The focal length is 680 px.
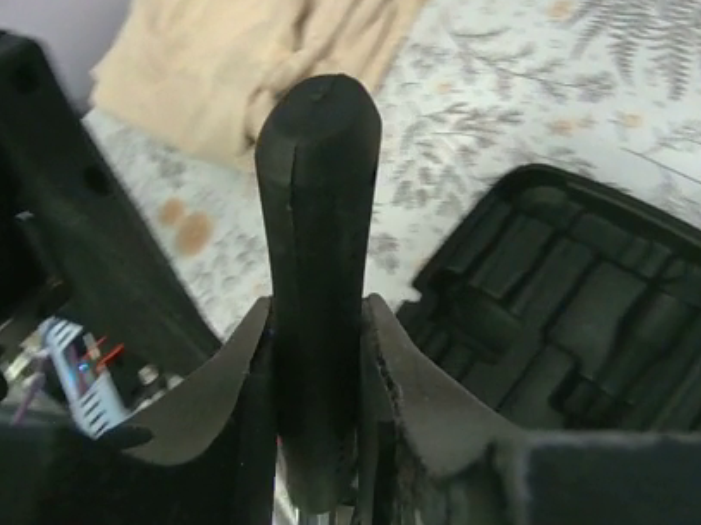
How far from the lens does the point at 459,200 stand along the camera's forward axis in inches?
17.80

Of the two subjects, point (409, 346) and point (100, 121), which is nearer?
point (409, 346)

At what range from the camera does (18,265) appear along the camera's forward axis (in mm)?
201

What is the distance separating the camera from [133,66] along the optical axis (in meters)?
0.644

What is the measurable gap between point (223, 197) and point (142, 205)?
3.81 inches

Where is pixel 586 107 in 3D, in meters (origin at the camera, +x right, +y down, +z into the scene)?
(0.150, -0.099, 0.430)

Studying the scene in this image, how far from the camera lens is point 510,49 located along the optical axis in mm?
474

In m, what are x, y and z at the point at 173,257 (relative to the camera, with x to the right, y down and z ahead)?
(-0.150, -0.005, 0.565)

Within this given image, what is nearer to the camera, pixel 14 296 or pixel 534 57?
pixel 14 296

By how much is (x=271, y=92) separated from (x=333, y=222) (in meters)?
0.449

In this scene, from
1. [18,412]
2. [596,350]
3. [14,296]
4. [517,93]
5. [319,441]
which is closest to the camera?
[319,441]

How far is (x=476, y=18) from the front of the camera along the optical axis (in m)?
0.498

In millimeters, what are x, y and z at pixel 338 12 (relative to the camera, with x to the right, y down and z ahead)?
(-10, -201, 531)

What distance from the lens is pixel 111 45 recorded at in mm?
740

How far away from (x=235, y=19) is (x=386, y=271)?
286 millimetres

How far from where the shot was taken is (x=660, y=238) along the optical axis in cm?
36.4

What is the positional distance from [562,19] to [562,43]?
20mm

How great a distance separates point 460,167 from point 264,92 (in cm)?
16.9

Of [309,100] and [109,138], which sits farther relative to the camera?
[109,138]

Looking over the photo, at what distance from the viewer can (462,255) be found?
40.7 centimetres

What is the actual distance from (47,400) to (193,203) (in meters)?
0.214

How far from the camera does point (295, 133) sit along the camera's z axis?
0.087 metres

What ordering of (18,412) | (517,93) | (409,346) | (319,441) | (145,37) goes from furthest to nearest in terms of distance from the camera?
(145,37) > (18,412) > (517,93) > (319,441) > (409,346)
